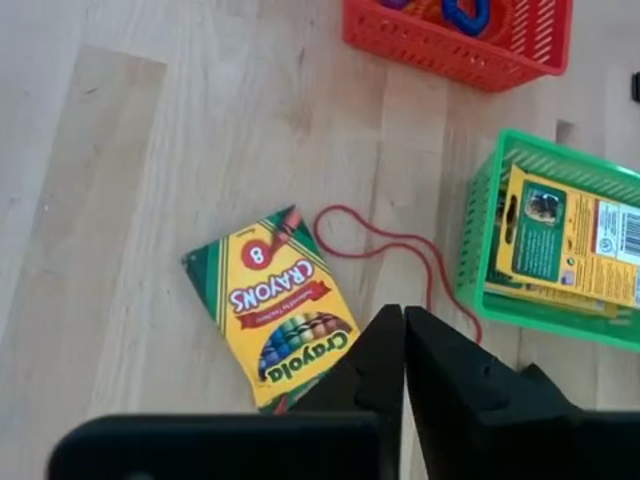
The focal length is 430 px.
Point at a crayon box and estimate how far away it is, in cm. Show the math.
Pixel: (278, 307)
Edge pixels: (226, 336), (333, 282)
Apparent size = sqrt((333 - 226)^2 + (336 - 282)^2) = 120 px
Physical size ≈ 6.7 cm
Distance = focal length * physical size / apparent size = 430 * 6.7 / 120 = 24.0 cm
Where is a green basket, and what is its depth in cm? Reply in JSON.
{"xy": [575, 254], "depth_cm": 27.7}
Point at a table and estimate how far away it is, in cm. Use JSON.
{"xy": [96, 175], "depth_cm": 24.3}
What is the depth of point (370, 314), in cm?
27.3
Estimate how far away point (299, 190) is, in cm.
27.2
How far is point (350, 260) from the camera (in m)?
0.28
